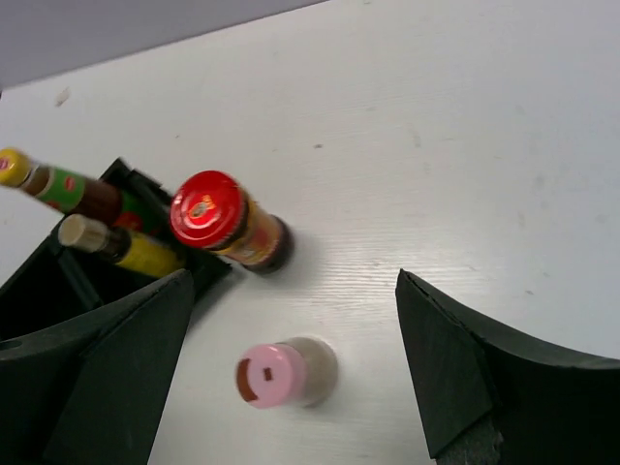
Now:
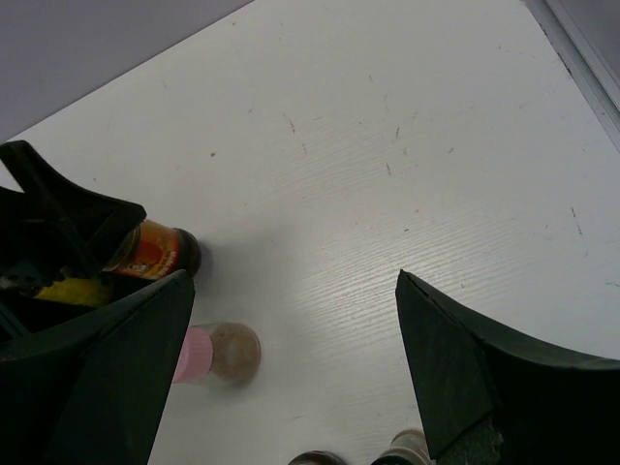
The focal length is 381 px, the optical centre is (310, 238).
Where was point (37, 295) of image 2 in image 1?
[118, 262]
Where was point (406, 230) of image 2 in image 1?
[529, 290]
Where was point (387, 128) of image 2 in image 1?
[527, 171]
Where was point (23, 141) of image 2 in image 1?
moved
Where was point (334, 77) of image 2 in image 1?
[475, 97]
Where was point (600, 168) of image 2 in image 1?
out of view
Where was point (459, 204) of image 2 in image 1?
[597, 279]
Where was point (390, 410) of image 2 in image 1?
out of view
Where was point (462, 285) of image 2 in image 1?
hidden
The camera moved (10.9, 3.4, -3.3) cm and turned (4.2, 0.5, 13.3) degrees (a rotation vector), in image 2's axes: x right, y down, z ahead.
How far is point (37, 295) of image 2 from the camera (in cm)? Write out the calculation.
Same point in image 1: (118, 262)
Lens distortion: small
Without the rotation = (118, 262) rotated by (-4.2, -0.5, -13.3) degrees = (126, 335)
Parallax in x = 126 - 37 = 89 px
Pixels from centre = 126 - 310 = -184 px
Depth = (focal length * move right - pixels from centre * move ahead) / parallax = (381 * 10.9 - (-184) * (-3.3)) / 89 = (4152.9 - 607.2) / 89 = 3545.7 / 89 = 39.8 cm
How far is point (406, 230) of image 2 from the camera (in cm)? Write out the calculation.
Same point in image 1: (529, 290)
Lens distortion: small
Without the rotation = (529, 290) rotated by (-4.2, -0.5, -13.3) degrees = (536, 266)
Parallax in x = 536 - 406 = 130 px
Pixels from centre = 536 - 310 = 226 px
Depth = (focal length * move right - pixels from centre * move ahead) / parallax = (381 * 10.9 - 226 * (-3.3)) / 130 = (4152.9 - (-745.8)) / 130 = 4898.7 / 130 = 37.7 cm
